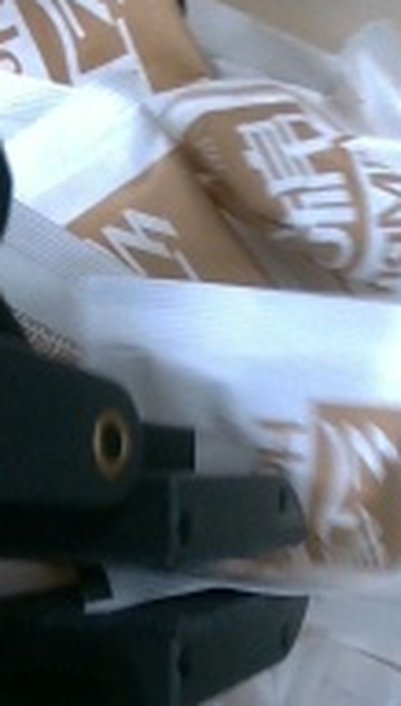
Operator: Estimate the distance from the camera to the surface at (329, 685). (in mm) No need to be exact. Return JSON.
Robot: {"estimate_mm": 128}
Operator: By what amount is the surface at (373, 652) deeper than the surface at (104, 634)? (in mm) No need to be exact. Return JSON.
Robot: {"estimate_mm": 56}
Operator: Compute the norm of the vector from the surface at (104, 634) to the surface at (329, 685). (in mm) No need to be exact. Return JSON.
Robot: {"estimate_mm": 69}
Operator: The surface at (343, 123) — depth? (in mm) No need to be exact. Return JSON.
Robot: {"estimate_mm": 105}
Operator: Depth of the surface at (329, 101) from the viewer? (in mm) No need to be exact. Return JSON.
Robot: {"estimate_mm": 108}
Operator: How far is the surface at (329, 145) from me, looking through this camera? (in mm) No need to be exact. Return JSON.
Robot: {"estimate_mm": 103}
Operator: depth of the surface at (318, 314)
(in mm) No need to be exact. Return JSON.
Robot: {"estimate_mm": 86}
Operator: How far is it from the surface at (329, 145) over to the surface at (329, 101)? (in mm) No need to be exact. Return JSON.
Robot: {"estimate_mm": 8}
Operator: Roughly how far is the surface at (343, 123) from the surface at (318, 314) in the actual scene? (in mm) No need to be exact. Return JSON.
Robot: {"estimate_mm": 32}
